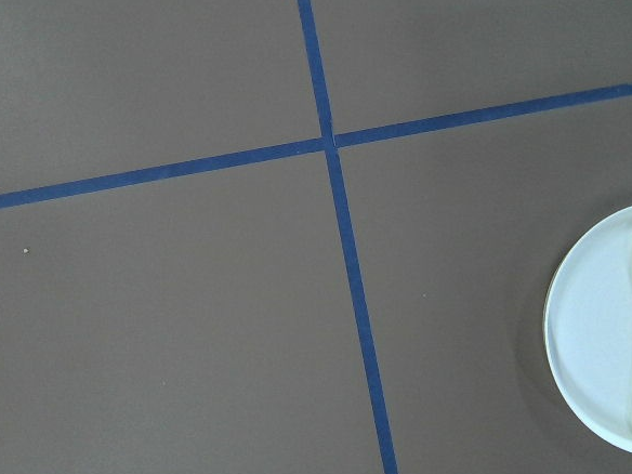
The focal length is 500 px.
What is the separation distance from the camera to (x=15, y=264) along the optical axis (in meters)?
0.365

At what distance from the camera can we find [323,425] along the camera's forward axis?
0.370 meters

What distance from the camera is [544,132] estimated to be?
37.8cm

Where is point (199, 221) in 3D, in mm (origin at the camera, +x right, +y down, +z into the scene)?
(-85, -12, 369)

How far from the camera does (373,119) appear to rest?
0.374 metres

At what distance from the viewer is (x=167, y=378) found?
36.7 centimetres

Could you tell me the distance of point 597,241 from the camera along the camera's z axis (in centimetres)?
36.7

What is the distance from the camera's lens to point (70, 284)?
36.6cm

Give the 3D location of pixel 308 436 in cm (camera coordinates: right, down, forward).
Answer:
(-0.5, 14.6, 36.9)

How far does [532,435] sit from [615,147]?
22.5cm

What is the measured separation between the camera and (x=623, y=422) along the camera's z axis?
368mm

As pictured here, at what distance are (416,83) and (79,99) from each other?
0.248 meters

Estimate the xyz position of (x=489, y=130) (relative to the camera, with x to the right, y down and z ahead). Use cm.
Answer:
(13.0, -8.0, 37.6)

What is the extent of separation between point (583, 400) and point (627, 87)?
0.779 feet

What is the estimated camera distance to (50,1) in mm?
368

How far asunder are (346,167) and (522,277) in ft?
0.508

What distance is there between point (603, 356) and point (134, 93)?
395 mm

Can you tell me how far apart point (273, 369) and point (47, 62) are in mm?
280
